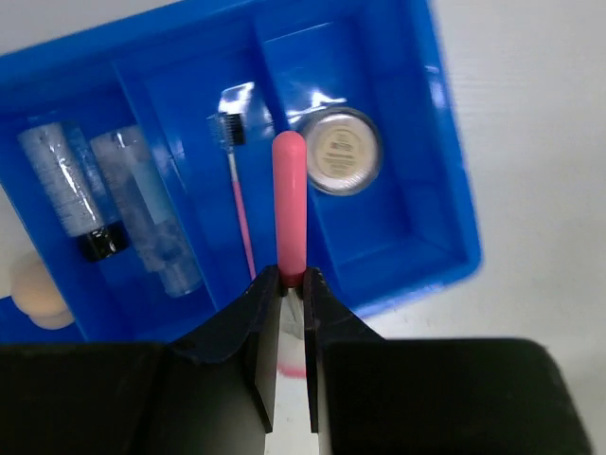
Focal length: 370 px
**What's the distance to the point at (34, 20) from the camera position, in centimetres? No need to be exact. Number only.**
24

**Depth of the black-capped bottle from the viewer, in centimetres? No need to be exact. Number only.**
23

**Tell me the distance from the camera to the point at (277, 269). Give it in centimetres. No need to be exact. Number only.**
14

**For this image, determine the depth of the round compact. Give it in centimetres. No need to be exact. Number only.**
26

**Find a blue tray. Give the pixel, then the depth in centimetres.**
(450, 161), 22 cm

